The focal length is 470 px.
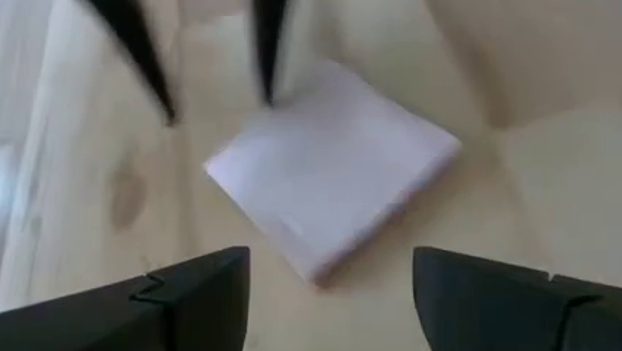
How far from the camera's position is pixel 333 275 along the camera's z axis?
17.7 centimetres

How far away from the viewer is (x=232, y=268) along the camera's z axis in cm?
9.6

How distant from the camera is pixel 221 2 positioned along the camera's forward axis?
0.905 feet

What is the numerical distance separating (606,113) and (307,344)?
5.65 inches

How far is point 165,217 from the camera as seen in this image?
0.684 ft

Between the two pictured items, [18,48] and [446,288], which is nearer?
[446,288]

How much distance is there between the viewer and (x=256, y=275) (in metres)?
0.18

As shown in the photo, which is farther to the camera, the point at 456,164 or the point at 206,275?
the point at 456,164

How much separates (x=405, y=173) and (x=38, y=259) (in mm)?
170

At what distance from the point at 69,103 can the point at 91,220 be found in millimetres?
85

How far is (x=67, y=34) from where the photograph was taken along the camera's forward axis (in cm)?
30.0

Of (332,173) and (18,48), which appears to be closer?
(332,173)

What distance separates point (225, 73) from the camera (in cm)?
24.5

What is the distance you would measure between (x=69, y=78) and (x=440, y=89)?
0.21 meters

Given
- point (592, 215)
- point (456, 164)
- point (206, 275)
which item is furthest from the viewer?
point (456, 164)

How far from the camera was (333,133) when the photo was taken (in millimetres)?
209

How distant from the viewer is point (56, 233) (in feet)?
0.72

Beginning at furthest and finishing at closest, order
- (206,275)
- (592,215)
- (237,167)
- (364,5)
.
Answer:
(364,5)
(237,167)
(592,215)
(206,275)

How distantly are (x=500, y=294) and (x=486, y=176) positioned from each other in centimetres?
11.1

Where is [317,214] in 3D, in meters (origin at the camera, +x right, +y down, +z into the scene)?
(0.002, 0.016, 0.190)

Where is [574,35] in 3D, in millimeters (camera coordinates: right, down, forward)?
(112, -59, 206)

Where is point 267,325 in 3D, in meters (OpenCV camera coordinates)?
(-0.016, 0.056, 0.173)

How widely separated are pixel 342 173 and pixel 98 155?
5.05 inches
